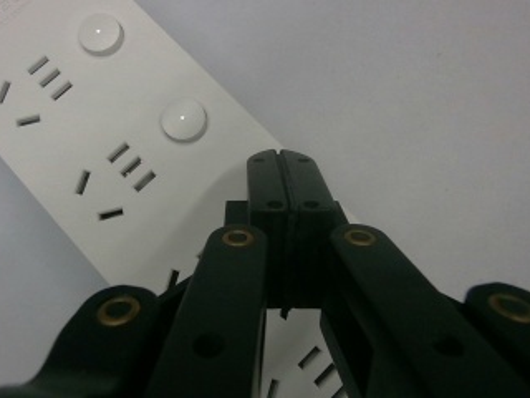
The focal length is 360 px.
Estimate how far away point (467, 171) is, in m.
0.144
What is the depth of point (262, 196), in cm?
8.7
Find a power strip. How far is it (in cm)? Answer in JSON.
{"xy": [68, 125], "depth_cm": 11.7}
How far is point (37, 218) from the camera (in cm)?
14.3
